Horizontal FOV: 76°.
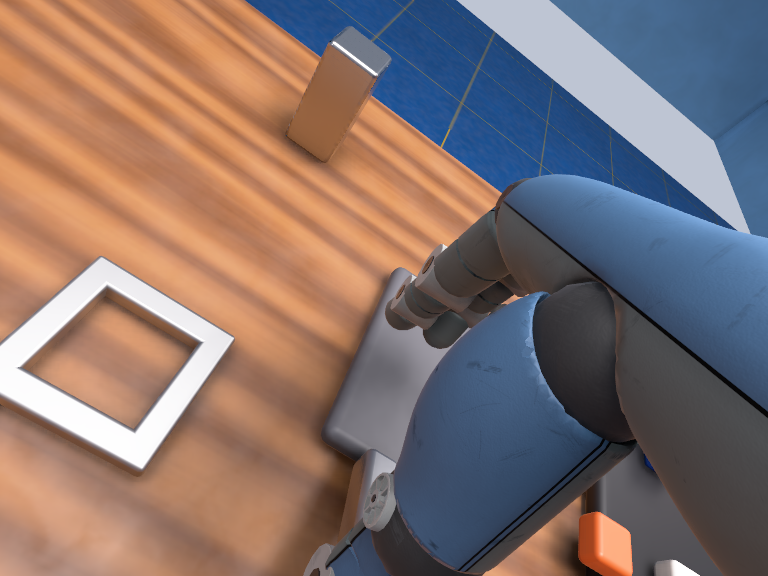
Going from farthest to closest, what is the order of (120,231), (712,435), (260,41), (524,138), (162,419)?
1. (524,138)
2. (260,41)
3. (120,231)
4. (162,419)
5. (712,435)

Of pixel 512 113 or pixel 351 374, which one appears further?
pixel 512 113

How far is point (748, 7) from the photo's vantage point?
446.0cm

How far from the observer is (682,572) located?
379 millimetres

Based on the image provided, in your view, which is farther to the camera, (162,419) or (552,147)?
(552,147)

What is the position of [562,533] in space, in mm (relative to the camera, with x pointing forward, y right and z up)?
(397, 144, -198)

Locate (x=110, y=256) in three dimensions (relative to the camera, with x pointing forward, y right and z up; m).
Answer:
(0.328, -0.182, 0.021)

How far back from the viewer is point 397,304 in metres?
0.289

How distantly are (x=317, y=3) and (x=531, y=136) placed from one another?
1.347m

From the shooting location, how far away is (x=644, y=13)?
4.716 m

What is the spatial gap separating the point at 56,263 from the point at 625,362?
330 millimetres

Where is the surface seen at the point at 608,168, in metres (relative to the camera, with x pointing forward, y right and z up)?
(3.184, 1.451, 0.772)

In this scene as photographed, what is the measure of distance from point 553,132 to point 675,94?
3032 millimetres

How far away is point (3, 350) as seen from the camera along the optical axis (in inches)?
10.11

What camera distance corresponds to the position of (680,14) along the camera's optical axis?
4.639m

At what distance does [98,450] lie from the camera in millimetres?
256

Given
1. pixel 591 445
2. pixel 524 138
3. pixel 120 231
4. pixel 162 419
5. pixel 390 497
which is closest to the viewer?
pixel 591 445

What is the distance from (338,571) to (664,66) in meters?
6.030

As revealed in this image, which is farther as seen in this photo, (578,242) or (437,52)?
(437,52)

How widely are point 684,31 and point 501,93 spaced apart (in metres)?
3.094

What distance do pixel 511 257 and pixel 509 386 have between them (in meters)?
0.064

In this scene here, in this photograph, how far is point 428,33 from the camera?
112.67 inches

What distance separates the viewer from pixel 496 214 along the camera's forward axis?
20.0 cm
